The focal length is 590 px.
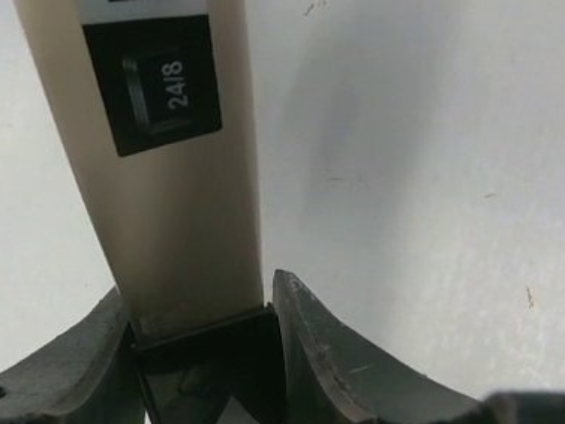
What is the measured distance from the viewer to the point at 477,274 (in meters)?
0.189

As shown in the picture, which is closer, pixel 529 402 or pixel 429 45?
pixel 529 402

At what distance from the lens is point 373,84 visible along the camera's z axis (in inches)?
7.98

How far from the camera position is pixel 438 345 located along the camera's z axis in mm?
190

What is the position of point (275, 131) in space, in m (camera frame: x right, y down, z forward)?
(-0.003, -0.029, 0.210)

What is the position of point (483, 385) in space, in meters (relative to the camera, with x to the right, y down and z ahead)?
(0.061, 0.053, 0.185)

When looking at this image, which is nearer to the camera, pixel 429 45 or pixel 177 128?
pixel 177 128

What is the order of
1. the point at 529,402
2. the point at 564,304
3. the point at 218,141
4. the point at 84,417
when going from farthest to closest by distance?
the point at 564,304, the point at 218,141, the point at 84,417, the point at 529,402

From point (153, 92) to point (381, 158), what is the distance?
0.413 ft

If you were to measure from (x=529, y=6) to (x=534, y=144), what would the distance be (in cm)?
4.4

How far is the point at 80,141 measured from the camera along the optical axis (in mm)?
85

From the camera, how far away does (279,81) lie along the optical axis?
21.1cm

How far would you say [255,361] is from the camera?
0.121 m

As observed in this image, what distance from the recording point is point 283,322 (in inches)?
4.81

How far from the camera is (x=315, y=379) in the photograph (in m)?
0.085

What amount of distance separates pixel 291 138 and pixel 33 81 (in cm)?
11.5

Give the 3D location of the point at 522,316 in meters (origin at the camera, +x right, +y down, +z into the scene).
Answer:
(0.072, 0.032, 0.185)

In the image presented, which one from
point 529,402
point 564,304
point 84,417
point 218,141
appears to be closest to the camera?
point 529,402

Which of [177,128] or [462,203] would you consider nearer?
[177,128]

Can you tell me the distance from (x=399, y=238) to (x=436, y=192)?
19mm

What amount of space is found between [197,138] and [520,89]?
0.135 metres

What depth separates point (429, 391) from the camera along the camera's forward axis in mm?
77
